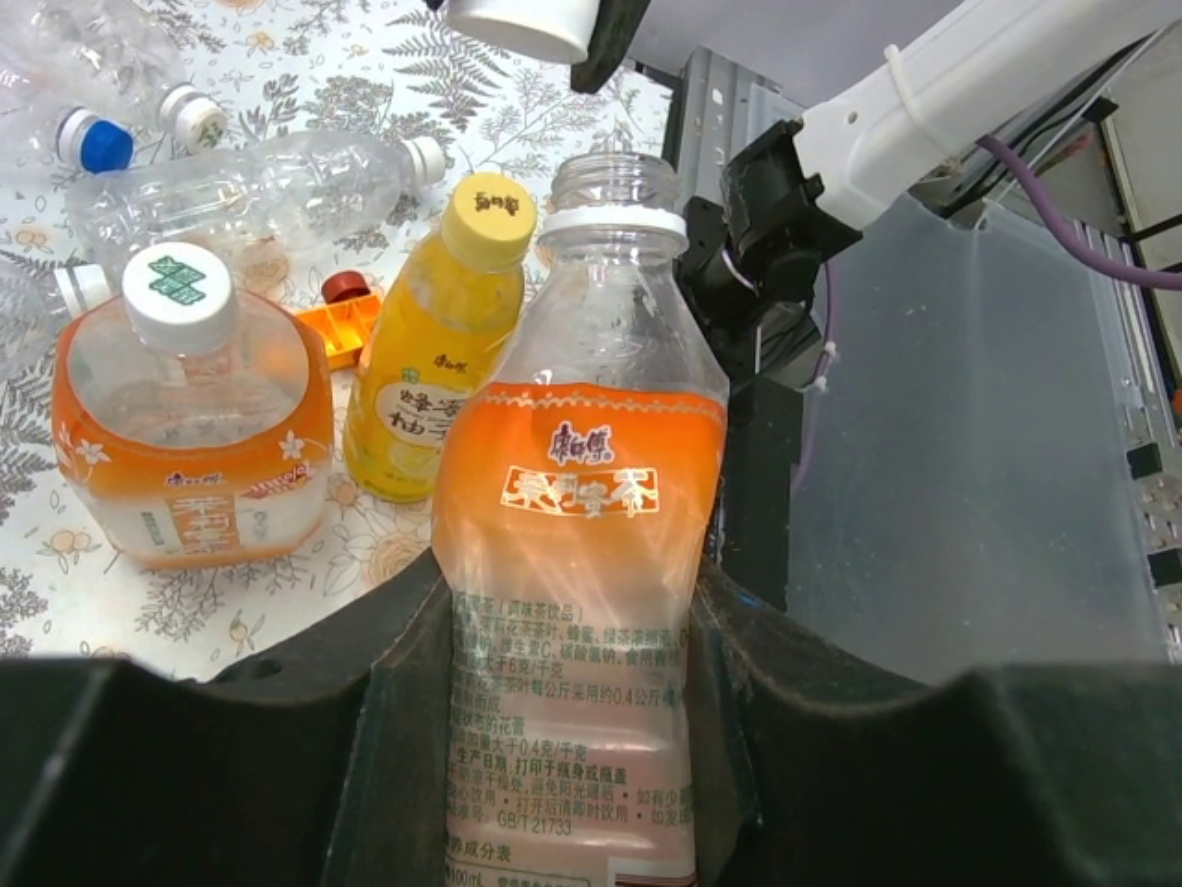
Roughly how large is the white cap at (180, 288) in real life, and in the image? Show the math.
True span ~ 3.3 cm
Opposite edges: (180, 243), (180, 353)
Apparent span = 353 - 243 = 110 px
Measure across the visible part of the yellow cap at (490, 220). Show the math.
True span ~ 3.3 cm
Opposite edges: (470, 267), (509, 179)
Apparent span = sqrt((509 - 470)**2 + (267 - 179)**2) = 96 px
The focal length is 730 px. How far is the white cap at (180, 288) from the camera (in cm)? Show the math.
Depth = focal length * true span / apparent span = 730 * 3.3 / 110 = 21.9 cm
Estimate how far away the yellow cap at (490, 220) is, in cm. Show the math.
Depth = focal length * true span / apparent span = 730 * 3.3 / 96 = 25.1 cm
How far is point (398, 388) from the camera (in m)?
0.309
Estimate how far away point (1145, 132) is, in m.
2.334
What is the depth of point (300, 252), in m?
0.455
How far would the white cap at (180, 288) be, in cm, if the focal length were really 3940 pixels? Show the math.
Depth = focal length * true span / apparent span = 3940 * 3.3 / 110 = 118.2 cm
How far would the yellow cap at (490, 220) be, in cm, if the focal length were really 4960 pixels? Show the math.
Depth = focal length * true span / apparent span = 4960 * 3.3 / 96 = 170.5 cm
